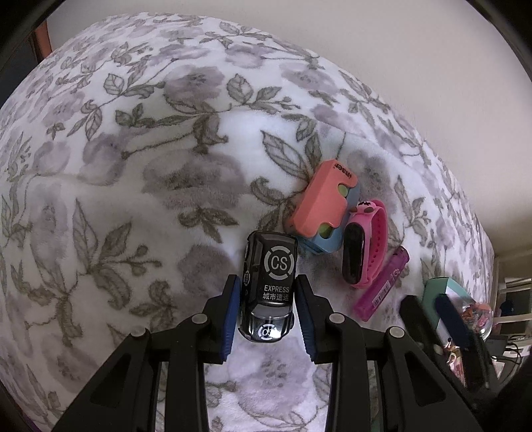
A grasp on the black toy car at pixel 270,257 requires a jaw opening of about 0.029 m.
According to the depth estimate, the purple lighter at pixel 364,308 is 0.139 m from the camera.
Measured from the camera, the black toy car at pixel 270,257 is 0.112 m away.
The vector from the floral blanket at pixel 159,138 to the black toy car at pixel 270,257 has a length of 0.125 m.
